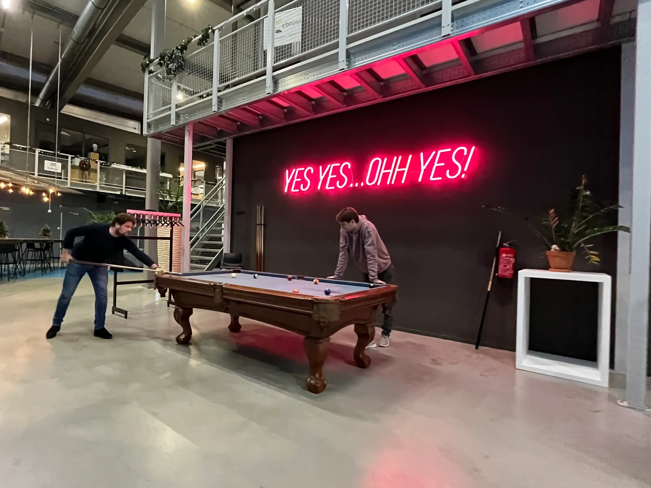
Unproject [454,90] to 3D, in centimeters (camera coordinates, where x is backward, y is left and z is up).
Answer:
(-515, -175, 213)

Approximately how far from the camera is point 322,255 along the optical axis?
6328 millimetres

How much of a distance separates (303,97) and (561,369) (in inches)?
196

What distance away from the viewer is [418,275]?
17.6ft

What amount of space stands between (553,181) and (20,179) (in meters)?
12.7

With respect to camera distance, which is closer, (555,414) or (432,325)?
(555,414)

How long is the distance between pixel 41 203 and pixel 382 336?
15.4 metres

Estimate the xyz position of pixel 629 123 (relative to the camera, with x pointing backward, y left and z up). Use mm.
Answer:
(-4132, -3173, 1273)

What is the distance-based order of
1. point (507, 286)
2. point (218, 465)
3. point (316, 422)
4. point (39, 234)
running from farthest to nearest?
point (39, 234) > point (507, 286) > point (316, 422) > point (218, 465)

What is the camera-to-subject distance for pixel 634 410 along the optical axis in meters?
3.15

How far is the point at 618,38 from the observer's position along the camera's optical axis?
4137mm

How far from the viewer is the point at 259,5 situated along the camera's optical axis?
5.10 m

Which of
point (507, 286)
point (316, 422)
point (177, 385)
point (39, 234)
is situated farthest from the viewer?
point (39, 234)

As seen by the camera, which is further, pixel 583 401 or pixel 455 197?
pixel 455 197

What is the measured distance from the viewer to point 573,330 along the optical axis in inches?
173

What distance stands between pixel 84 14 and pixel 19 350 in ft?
26.4

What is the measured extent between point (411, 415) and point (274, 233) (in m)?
4.79

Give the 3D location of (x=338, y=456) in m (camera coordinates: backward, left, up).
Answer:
(-2.13, -0.06, -1.27)

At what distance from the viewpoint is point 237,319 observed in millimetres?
4909

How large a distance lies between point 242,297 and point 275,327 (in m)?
2.09

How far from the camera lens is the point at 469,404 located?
9.93 feet

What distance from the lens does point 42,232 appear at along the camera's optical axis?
1230cm

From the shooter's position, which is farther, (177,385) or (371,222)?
(371,222)
